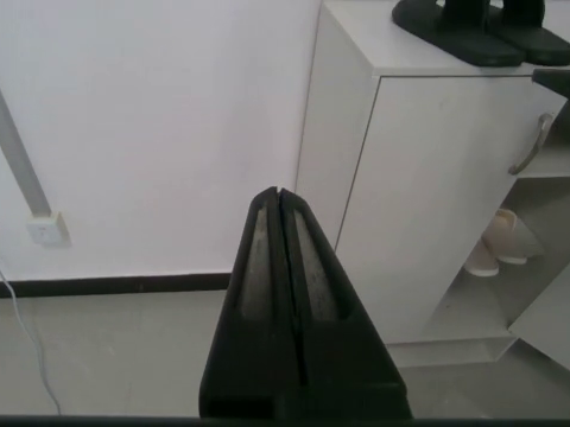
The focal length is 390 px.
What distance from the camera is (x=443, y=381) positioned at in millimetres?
732

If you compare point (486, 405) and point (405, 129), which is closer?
point (405, 129)

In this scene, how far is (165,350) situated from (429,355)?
1.600ft

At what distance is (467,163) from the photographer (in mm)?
390

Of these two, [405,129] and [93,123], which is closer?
[405,129]

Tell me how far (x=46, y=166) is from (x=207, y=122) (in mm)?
245

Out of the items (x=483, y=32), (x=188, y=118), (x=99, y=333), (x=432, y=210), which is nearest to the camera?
(x=483, y=32)

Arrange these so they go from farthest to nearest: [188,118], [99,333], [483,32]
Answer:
[99,333], [188,118], [483,32]

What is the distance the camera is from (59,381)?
629mm

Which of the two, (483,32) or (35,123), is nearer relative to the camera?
(483,32)

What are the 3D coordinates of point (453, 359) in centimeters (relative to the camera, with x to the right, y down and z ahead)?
(31.2, 27.5, 76.2)

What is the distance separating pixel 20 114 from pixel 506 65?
545 mm

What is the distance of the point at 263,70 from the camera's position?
0.505 m

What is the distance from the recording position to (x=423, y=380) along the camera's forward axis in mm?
727

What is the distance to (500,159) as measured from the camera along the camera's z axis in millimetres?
397

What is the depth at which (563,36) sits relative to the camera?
40.7 cm

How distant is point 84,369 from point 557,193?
79.8cm

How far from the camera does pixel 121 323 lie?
2.311ft

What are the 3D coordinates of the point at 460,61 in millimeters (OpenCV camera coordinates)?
(137, -121, 324)

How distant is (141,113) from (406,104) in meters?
0.347

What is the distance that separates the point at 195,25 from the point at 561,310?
644 millimetres

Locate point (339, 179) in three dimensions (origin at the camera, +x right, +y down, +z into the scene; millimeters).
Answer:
(54, -35, 411)

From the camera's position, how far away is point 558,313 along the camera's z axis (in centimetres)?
61.5
